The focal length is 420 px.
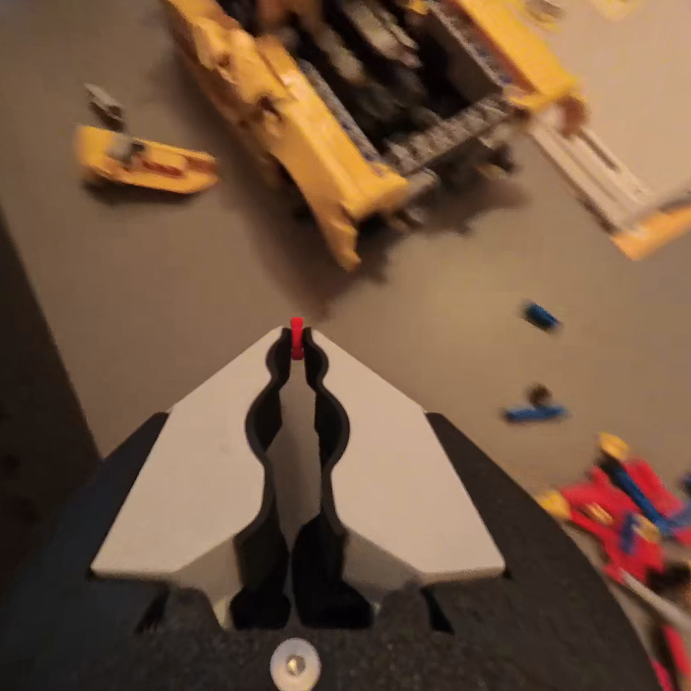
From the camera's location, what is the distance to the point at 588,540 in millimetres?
175

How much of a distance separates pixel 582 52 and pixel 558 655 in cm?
28.2

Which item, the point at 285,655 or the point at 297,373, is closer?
the point at 285,655

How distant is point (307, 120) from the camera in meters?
0.167

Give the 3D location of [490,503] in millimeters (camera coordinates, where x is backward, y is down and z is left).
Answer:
(-76, 28, -25)

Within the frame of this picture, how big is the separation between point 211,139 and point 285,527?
0.631ft

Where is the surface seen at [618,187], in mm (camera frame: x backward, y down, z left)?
(-223, -74, -128)

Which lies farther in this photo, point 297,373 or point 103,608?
point 297,373

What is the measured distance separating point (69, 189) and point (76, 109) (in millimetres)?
48

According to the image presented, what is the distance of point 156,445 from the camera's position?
0.268 ft

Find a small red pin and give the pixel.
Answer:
[296, 337]

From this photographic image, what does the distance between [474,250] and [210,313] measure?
0.128 metres

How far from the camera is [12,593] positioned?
5.3cm

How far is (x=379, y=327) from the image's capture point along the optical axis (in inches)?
7.70

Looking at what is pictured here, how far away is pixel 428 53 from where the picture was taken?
204 millimetres

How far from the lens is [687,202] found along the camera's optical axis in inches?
8.78

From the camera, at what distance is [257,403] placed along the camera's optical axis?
0.315 ft
